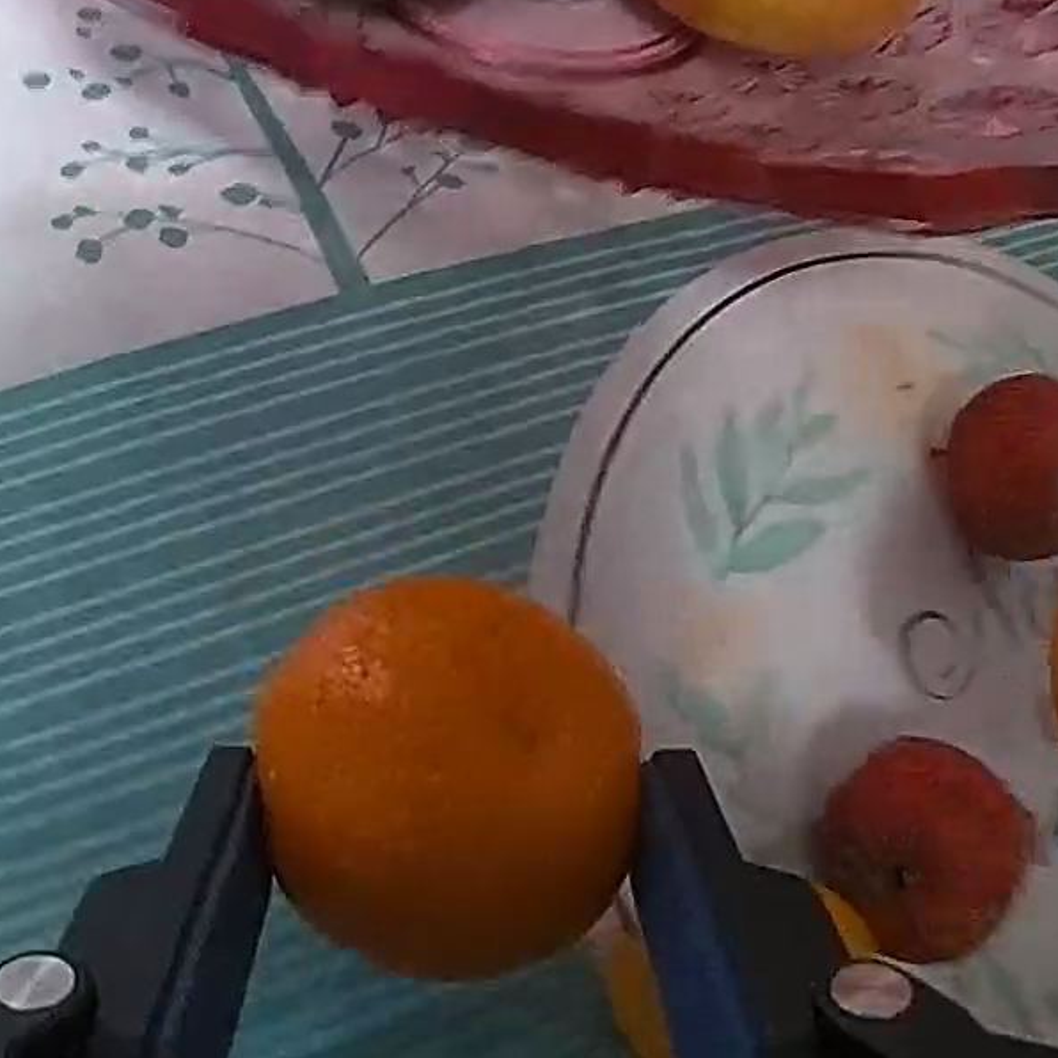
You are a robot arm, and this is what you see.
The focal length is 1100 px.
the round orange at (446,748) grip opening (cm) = 4
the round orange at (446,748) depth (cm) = 11
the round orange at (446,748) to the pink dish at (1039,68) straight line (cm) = 18
